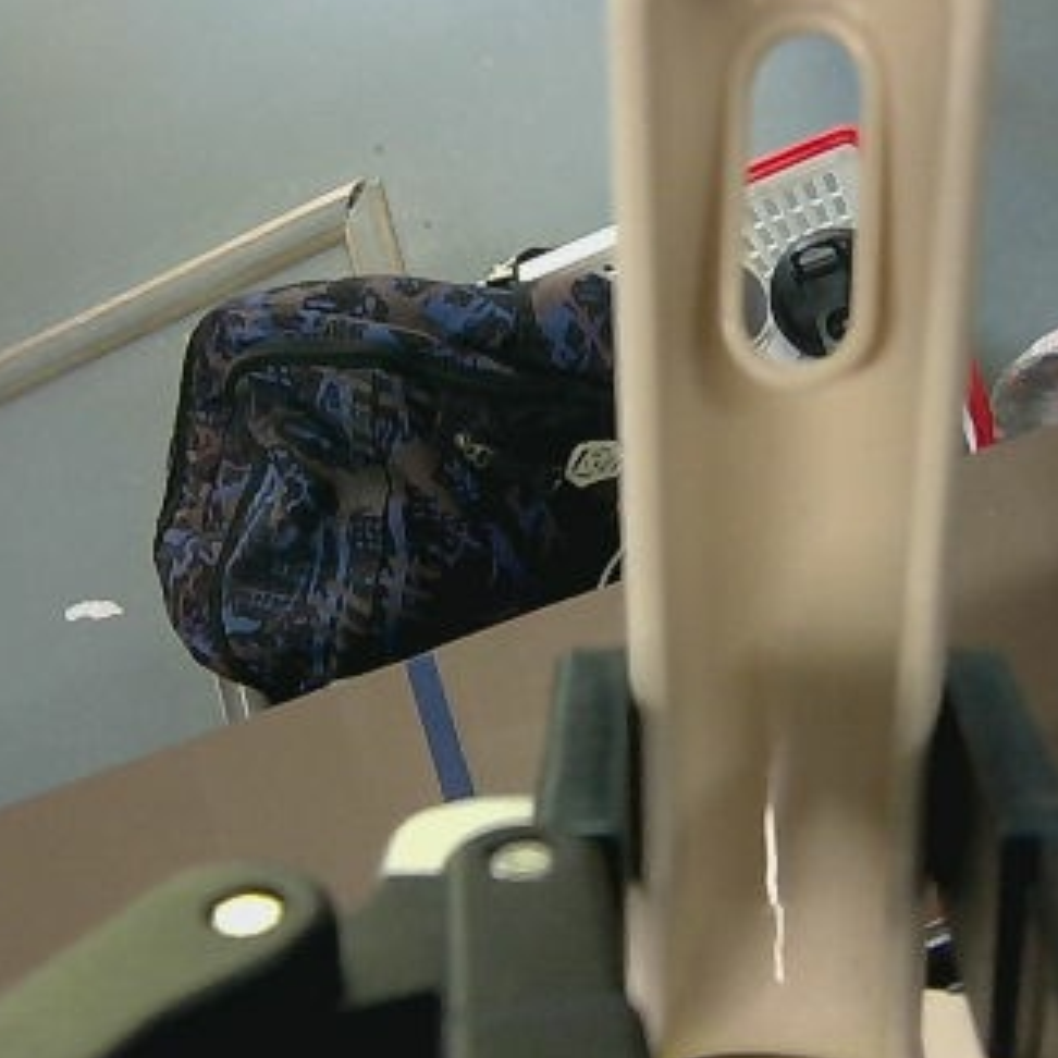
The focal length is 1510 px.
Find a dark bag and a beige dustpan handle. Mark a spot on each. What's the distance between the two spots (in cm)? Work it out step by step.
Dark bag: at (393, 484), depth ≈ 109.6 cm
Beige dustpan handle: at (785, 491), depth ≈ 14.3 cm
Offset across the image ≈ 21.4 cm
Depth offset = 109.6 − 14.3 = 95.3 cm
Distance = √(offset across the image² + depth offset²) = √(21.4² + 95.3²) = 97.7 cm
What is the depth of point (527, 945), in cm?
9.9
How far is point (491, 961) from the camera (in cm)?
9.7
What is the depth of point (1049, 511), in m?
0.40
